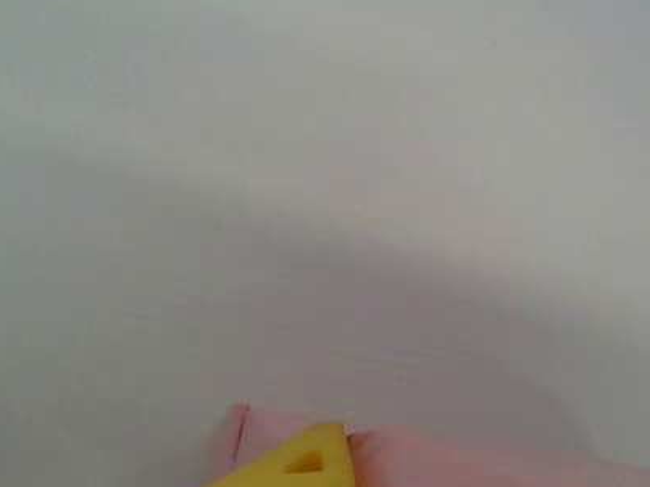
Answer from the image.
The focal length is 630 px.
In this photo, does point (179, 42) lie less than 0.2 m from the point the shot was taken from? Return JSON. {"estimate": false}
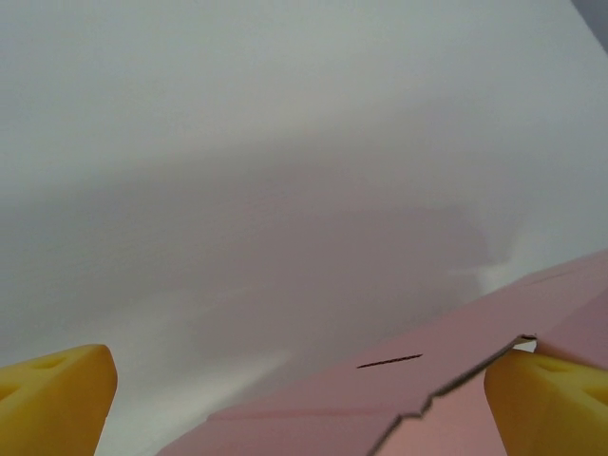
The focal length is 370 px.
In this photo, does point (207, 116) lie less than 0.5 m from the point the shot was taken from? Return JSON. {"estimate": true}
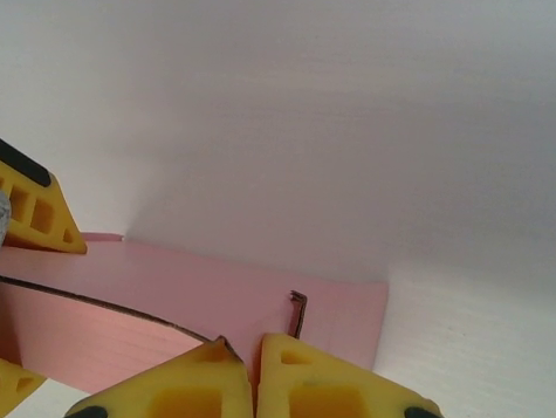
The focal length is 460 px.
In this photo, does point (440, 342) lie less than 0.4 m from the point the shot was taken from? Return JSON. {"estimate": true}
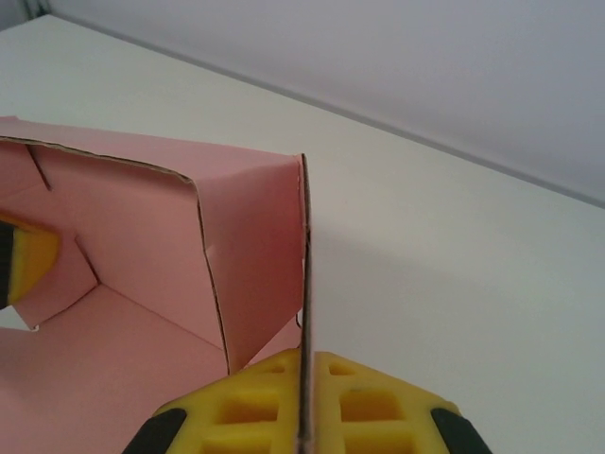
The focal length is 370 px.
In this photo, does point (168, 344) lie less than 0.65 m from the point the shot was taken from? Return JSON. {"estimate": true}
